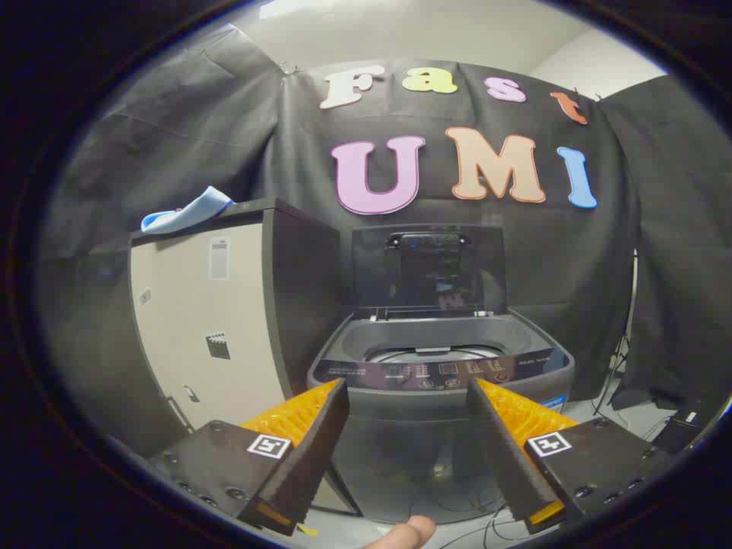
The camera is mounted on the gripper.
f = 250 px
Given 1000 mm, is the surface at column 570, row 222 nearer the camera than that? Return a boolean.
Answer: true
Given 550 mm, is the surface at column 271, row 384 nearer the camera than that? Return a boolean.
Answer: true
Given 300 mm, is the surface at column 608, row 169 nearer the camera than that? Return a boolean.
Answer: false
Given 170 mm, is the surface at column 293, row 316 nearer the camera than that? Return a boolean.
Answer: false
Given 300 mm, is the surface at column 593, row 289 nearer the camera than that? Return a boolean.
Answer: false
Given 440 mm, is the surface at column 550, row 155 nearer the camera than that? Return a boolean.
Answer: false
